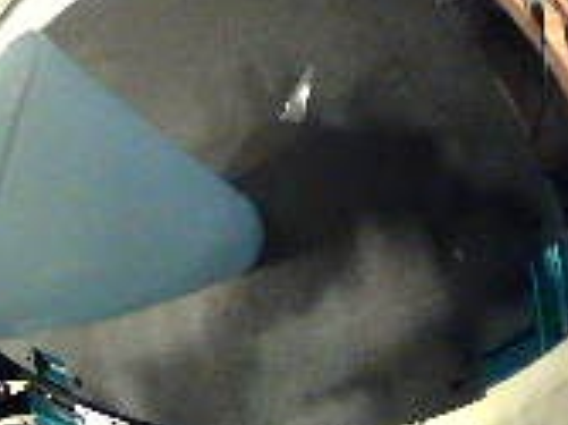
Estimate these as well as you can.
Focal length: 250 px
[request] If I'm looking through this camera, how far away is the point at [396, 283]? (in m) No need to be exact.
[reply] Roughly 0.17 m.
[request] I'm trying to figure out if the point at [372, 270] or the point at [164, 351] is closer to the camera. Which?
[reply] The point at [372, 270].
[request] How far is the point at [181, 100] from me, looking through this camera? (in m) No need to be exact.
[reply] Roughly 0.25 m.
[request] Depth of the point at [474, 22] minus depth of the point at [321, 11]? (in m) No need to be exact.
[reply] Roughly 0.08 m.
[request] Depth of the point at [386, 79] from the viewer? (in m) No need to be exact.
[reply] Roughly 0.20 m.
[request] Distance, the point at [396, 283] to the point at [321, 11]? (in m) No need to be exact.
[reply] Roughly 0.27 m.
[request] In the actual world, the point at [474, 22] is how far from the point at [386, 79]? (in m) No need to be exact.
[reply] Roughly 0.33 m.
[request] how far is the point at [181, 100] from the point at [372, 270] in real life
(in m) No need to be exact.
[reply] Roughly 0.24 m.
